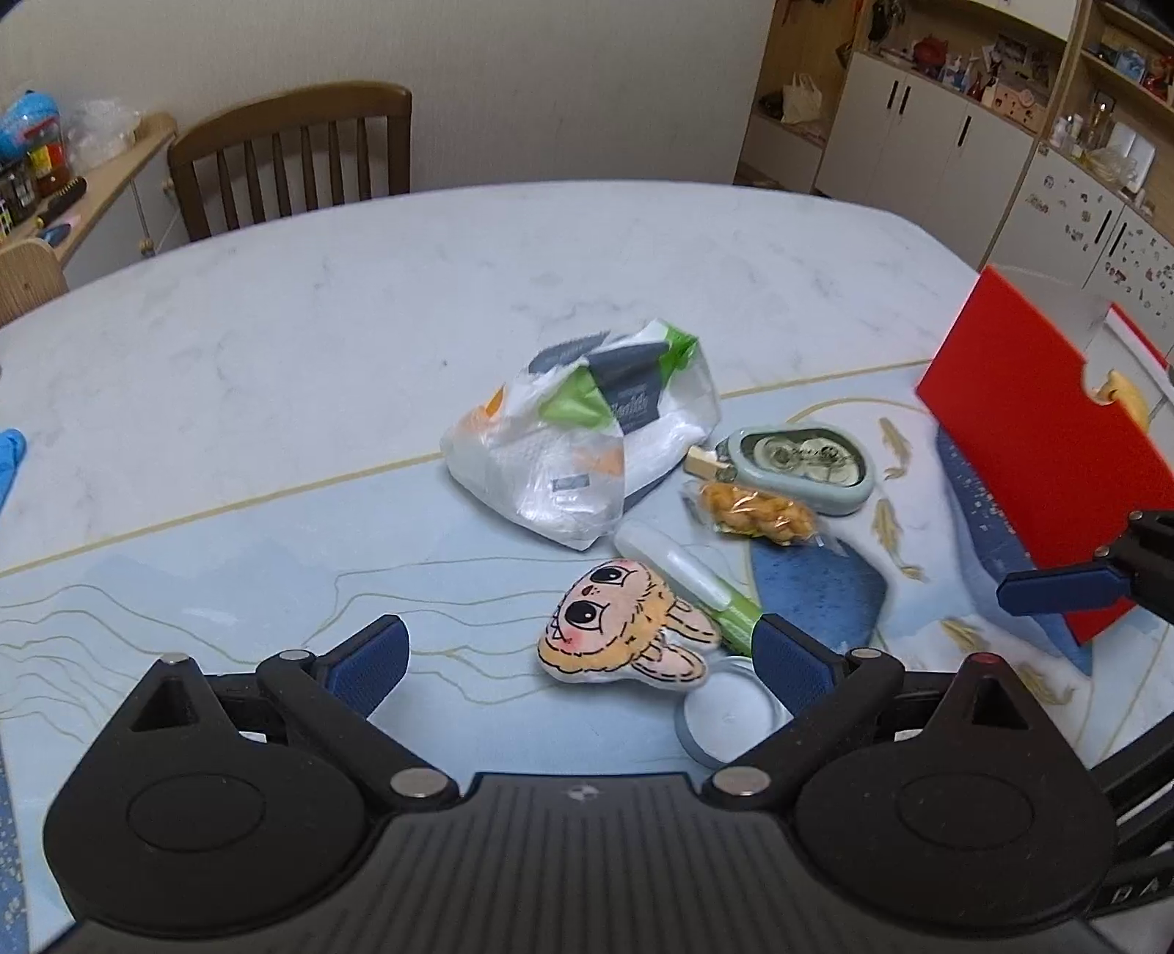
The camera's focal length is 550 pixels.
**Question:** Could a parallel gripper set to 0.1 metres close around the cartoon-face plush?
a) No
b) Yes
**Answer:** b) Yes

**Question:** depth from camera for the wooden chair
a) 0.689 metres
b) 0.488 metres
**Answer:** a) 0.689 metres

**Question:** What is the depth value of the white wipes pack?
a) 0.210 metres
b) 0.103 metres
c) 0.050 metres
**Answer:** a) 0.210 metres

